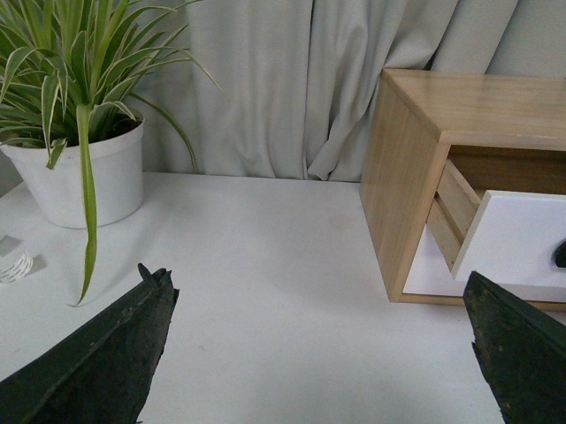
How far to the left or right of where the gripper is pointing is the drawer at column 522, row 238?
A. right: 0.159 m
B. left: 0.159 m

A

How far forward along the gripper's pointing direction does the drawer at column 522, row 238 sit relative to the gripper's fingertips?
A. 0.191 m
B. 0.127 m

B

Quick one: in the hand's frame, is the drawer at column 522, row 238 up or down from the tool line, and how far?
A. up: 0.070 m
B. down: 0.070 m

B

